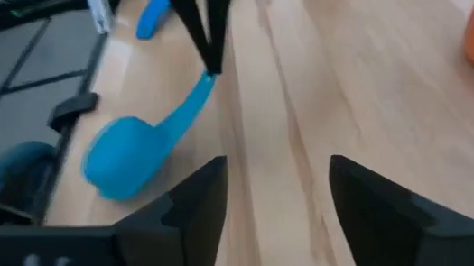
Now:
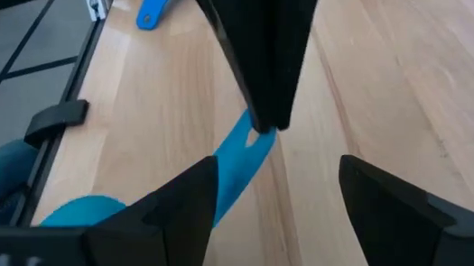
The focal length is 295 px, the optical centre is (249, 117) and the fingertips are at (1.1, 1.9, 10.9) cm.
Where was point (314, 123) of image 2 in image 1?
[266, 102]
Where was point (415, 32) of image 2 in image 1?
[344, 36]
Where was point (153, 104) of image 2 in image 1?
[150, 93]
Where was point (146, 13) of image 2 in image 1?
[144, 26]
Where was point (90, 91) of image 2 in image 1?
[100, 86]
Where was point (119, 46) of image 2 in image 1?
[123, 52]
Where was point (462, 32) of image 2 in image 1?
[376, 34]
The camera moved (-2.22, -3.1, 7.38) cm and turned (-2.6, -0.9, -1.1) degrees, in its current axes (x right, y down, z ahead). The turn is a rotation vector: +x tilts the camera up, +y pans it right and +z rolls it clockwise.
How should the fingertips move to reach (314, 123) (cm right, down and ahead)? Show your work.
Same point in image 1: (266, 102)
Lens distortion: small
With the camera's turn undone = (266, 102) rotated by (2.6, 0.9, 1.1) degrees = (271, 89)
Disparity in x = 271 - 314 = -43 px
Pixels from centre = 271 - 249 = 22 px
Depth = (focal length * move right - pixels from centre * move ahead) / disparity = (295 * (-2.22) - 22 * 7.38) / (-43) = (-654.9 - 162.36) / (-43) = -817.26 / (-43) = 19.0 cm
Right of the camera = (x - centre x) * depth / focal length = (314 - 249) * 19.0 / 295 = 4.2 cm
Down from the camera = (y - centre y) * depth / focal length = (123 - 117) * 19.0 / 295 = 0.4 cm
Offset = (right, down, depth) - fingertips = (4.2, 0.4, 19.0) - (1.1, 1.9, 10.9) = (3.1, -1.5, 8.1) cm
Between the fingers? no
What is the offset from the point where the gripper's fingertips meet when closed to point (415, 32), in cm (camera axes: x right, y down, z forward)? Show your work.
Same point in image 1: (344, 36)
Lens distortion: small
With the camera's turn undone = (344, 36) rotated by (2.6, 0.9, 1.1) degrees = (352, 23)
Disparity in x = 352 - 415 = -63 px
Pixels from centre = 352 - 249 = 103 px
Depth = (focal length * move right - pixels from centre * move ahead) / disparity = (295 * (-2.22) - 103 * 7.38) / (-63) = (-654.9 - 760.14) / (-63) = -1415.04 / (-63) = 22.5 cm
Right of the camera = (x - centre x) * depth / focal length = (415 - 249) * 22.5 / 295 = 12.7 cm
Down from the camera = (y - centre y) * depth / focal length = (32 - 117) * 22.5 / 295 = -6.5 cm
Offset = (right, down, depth) - fingertips = (12.7, -6.5, 22.5) - (1.1, 1.9, 10.9) = (11.6, -8.4, 11.6) cm
Between the fingers? no
